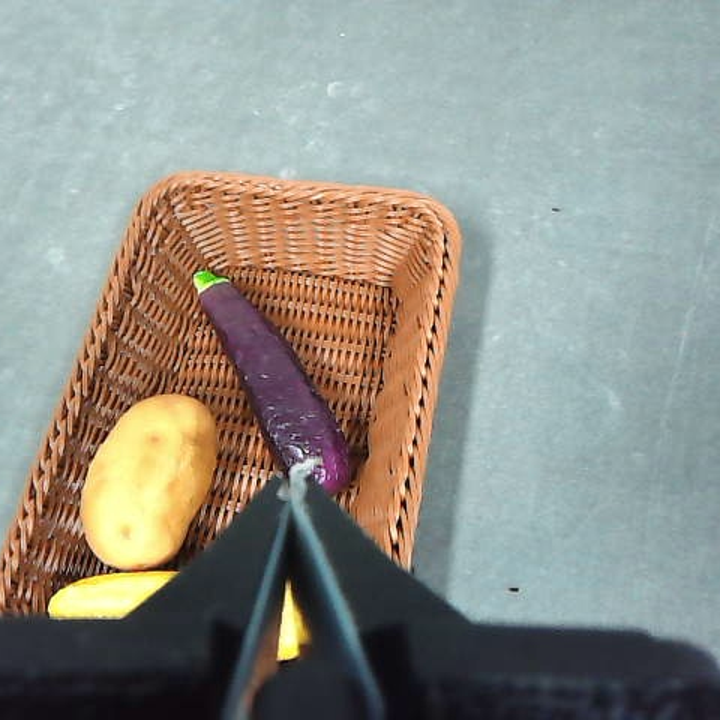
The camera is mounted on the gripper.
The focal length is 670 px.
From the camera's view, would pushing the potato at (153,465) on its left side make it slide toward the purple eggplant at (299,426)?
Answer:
Yes
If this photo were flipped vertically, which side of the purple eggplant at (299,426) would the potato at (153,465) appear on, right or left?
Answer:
Left
